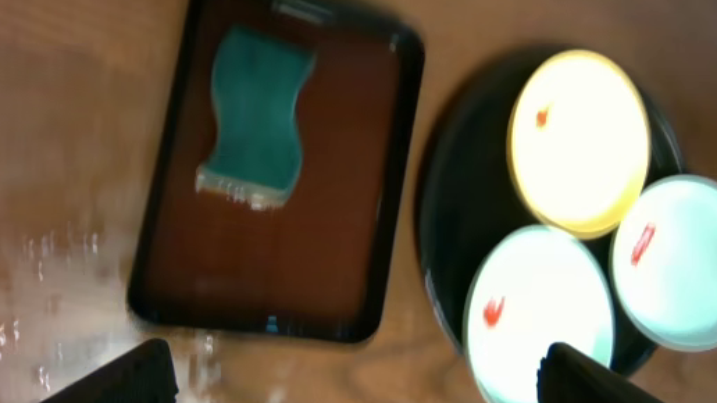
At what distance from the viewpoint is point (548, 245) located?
449 millimetres

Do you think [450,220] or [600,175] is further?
[600,175]

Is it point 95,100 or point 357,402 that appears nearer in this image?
point 95,100

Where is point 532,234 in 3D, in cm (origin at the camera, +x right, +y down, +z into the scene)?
(17.0, 3.2, 43.9)

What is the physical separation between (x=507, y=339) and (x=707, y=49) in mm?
466

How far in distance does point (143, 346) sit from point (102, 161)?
0.951 feet

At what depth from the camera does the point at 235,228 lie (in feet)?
1.174

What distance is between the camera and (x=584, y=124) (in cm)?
48.4

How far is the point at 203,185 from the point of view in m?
0.344

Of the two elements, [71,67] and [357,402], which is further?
[357,402]

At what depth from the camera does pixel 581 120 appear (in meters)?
0.482

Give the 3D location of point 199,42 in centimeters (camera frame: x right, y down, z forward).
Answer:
(-12.4, -12.4, 35.2)

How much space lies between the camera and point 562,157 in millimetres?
473

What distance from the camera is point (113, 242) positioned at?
0.330 meters

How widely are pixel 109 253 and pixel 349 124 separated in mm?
214

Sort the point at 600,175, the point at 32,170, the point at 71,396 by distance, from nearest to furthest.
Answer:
1. the point at 71,396
2. the point at 32,170
3. the point at 600,175

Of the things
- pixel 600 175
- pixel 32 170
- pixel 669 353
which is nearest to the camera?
pixel 32 170

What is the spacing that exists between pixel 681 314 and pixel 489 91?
13.51 inches

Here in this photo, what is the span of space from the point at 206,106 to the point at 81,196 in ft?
0.367

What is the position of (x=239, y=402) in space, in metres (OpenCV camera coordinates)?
(-0.095, 0.161, 0.358)

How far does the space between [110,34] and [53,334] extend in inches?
8.71

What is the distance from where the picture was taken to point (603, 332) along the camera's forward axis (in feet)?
1.519

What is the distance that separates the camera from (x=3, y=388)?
0.305 m
